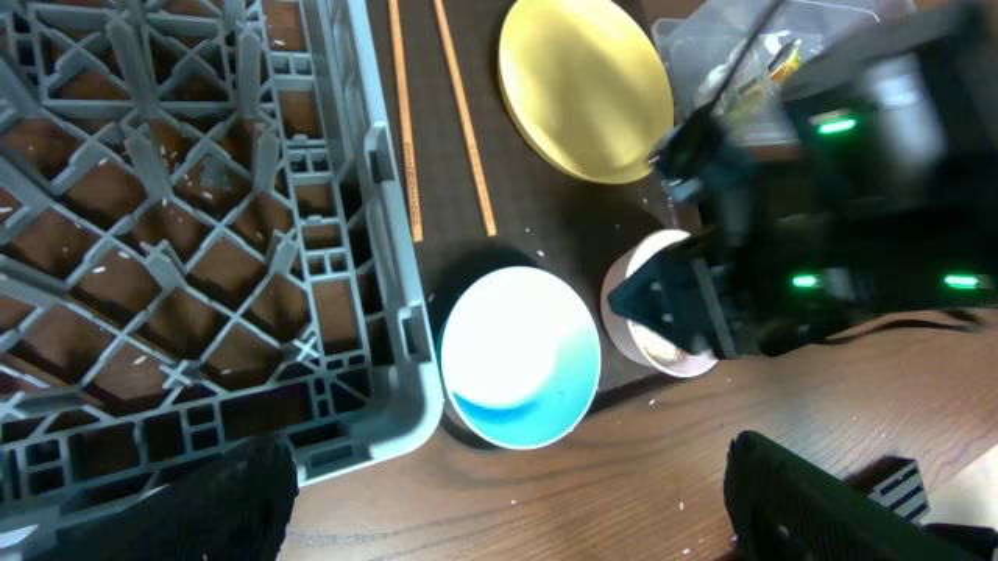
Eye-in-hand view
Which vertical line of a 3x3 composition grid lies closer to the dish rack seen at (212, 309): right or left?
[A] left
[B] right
A
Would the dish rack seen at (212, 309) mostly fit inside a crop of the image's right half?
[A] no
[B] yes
A
